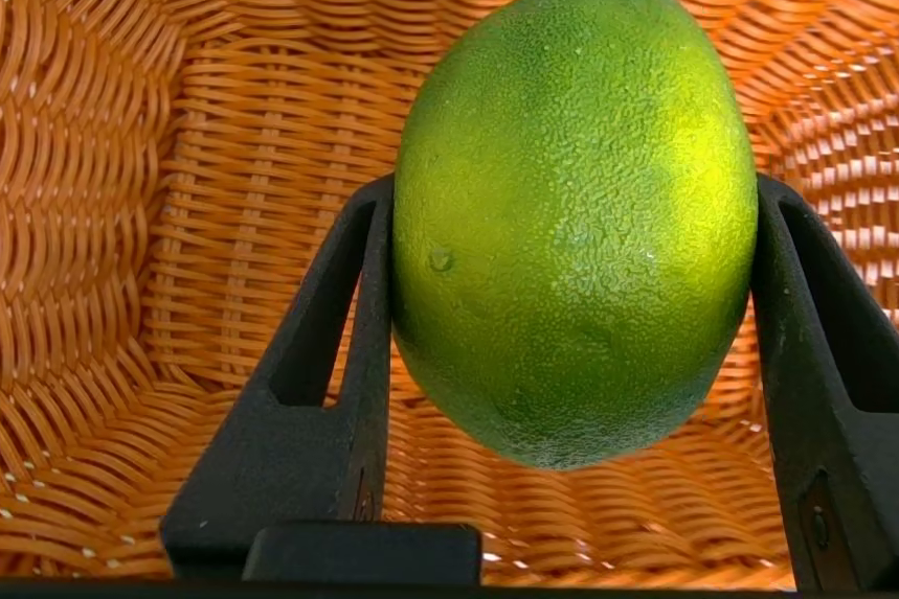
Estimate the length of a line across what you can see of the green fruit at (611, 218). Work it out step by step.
Actual size: about 5.8 cm
Endpoints: (395, 203), (755, 228)
Size in pixels = sqrt((755 - 395)^2 + (228 - 203)^2) = 361 px
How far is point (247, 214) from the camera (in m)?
0.232
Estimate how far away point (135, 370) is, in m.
0.212
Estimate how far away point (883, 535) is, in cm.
6.8
